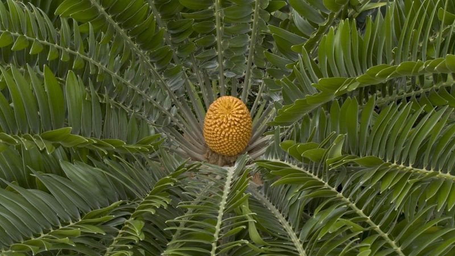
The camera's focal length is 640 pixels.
<question>Give me the width of the cycad cone @ column 227, row 126, please.
Options: 0.25 m | 0.39 m</question>
<answer>0.25 m</answer>
<question>The cycad cone @ column 227, row 126 is how far from the camera?
Options: 6.15 m | 3.33 m</question>
<answer>3.33 m</answer>
